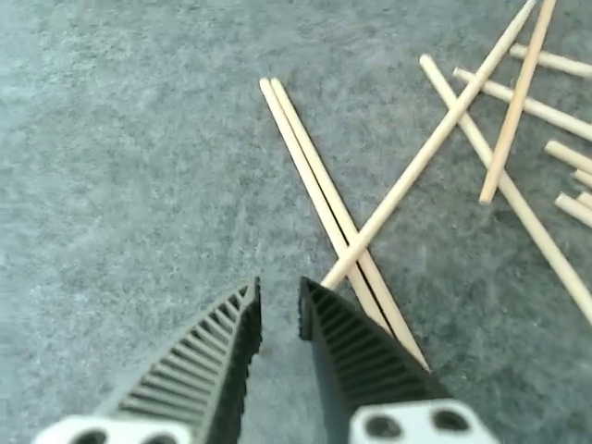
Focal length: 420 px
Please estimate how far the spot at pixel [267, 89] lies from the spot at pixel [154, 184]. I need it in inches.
3 inches.

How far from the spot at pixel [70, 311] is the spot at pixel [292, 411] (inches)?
4 inches.

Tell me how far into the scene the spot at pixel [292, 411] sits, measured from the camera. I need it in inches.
6 inches.

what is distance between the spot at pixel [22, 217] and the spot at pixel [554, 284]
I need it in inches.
9 inches.

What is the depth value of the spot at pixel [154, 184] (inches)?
8 inches.

